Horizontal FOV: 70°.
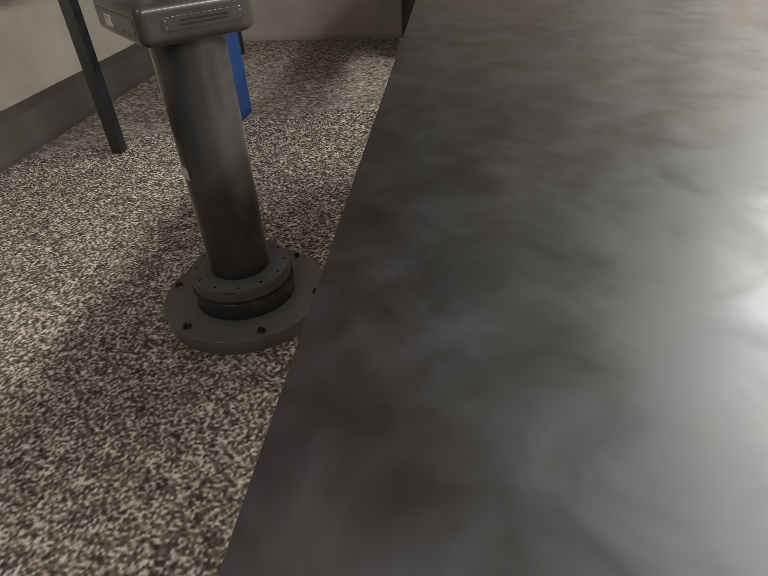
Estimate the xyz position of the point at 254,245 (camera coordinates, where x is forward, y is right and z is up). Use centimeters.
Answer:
(149.5, -35.6, 11.7)

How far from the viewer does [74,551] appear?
105.3 cm

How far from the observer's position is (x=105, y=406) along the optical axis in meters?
1.350

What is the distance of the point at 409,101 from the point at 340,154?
2.118m

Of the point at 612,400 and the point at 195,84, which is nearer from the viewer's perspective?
the point at 612,400

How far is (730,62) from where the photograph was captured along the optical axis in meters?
0.563

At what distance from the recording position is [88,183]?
7.914 feet

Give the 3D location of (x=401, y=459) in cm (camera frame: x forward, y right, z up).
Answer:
(19.1, 0.6, -6.0)

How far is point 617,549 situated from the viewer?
163 millimetres

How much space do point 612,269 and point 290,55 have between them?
14.109 ft

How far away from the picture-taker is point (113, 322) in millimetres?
1616

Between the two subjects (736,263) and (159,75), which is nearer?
(736,263)

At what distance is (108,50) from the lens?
374.2cm

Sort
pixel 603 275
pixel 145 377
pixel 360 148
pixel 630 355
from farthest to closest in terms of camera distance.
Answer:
pixel 360 148, pixel 145 377, pixel 603 275, pixel 630 355

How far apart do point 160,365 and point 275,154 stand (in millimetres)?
1414

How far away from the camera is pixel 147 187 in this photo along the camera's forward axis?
235.5 cm

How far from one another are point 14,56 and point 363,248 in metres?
3.520

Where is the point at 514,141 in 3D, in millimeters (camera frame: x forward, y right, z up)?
(417, 100, 112)

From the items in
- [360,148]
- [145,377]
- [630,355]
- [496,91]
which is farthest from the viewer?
[360,148]

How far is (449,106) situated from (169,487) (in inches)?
40.54

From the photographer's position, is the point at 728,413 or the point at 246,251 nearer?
the point at 728,413

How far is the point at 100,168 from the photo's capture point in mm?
2541

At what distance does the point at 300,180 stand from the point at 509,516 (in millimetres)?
2277
